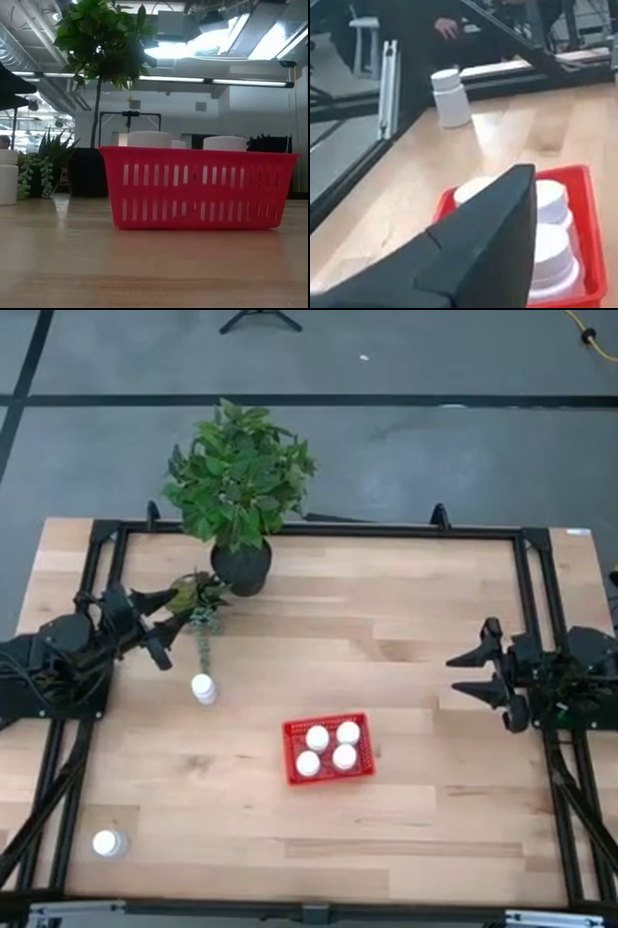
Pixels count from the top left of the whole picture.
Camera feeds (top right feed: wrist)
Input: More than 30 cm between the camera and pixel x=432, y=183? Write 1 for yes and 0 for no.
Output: 1
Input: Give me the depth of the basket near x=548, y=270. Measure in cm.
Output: The depth is 28.5 cm.
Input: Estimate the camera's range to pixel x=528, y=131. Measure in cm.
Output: Depth: 63.9 cm.
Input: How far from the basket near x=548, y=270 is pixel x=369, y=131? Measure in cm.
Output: The distance is about 60.9 cm.
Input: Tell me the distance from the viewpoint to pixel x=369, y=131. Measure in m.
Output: Looks like 0.858 m.
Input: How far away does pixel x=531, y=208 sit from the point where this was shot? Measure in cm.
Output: 9.8 cm or so.
